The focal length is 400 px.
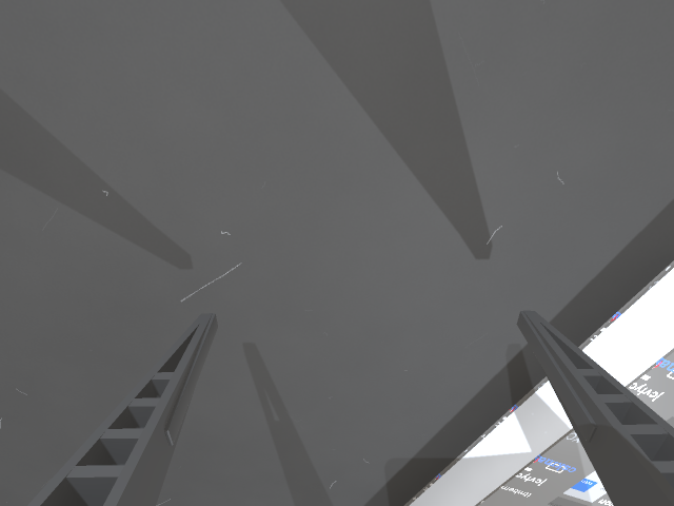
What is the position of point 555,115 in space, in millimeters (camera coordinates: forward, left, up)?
(120, -65, 41)

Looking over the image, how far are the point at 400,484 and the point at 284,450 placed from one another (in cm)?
6.9

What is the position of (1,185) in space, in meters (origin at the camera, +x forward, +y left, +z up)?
(0.127, 0.106, 0.021)

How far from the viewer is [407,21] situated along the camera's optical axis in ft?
0.35

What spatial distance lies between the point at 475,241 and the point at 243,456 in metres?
0.16

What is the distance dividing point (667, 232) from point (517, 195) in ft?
0.19

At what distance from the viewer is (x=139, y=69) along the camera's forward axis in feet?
0.36

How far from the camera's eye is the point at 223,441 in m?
0.20

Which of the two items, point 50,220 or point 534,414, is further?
point 534,414

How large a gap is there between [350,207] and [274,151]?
0.099 feet

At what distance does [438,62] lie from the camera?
0.367ft

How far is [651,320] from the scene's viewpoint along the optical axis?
0.15 m

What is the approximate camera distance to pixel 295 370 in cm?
17.2

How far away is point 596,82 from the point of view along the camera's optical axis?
0.12 m

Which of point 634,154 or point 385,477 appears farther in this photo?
point 385,477

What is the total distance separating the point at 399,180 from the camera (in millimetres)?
129

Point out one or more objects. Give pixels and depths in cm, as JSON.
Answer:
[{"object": "book", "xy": [540, 430], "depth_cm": 17.2}]

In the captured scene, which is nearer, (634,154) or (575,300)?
(634,154)
